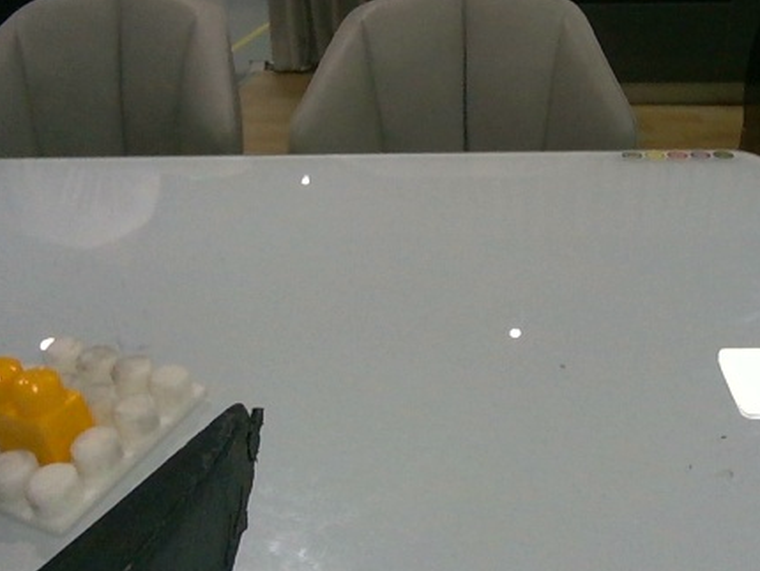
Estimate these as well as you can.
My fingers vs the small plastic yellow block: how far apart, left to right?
left: 26.3 centimetres
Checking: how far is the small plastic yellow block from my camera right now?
40.5 centimetres
